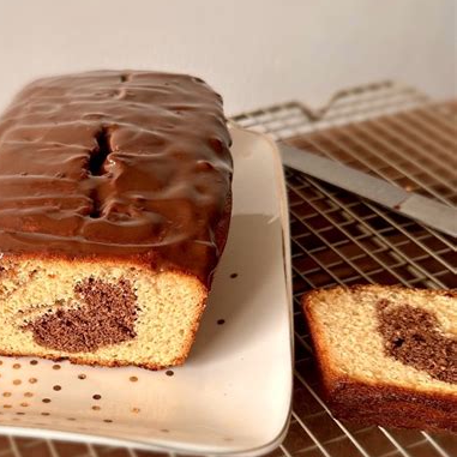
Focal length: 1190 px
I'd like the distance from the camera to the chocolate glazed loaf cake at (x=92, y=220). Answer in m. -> 0.491
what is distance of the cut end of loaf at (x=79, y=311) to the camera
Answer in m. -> 0.505
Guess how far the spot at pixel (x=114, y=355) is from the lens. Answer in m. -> 0.518
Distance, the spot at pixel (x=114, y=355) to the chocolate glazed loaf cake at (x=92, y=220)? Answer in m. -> 0.065
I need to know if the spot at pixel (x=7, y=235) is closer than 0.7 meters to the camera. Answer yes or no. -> Yes.
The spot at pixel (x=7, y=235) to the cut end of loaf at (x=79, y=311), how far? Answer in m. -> 0.046
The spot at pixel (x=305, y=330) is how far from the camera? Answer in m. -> 0.543
